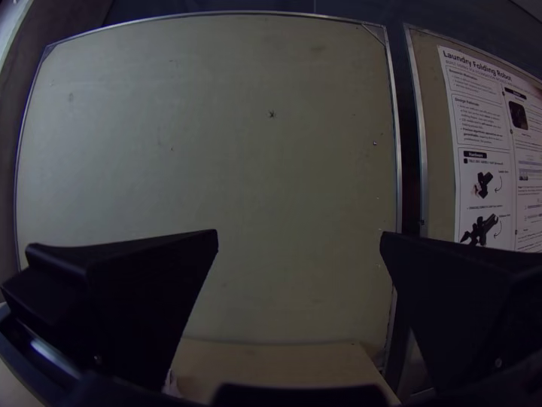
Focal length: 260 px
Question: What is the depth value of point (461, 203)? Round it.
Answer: 66 centimeters

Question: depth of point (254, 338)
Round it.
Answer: 69 centimeters

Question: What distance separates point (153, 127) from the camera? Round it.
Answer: 70 centimeters

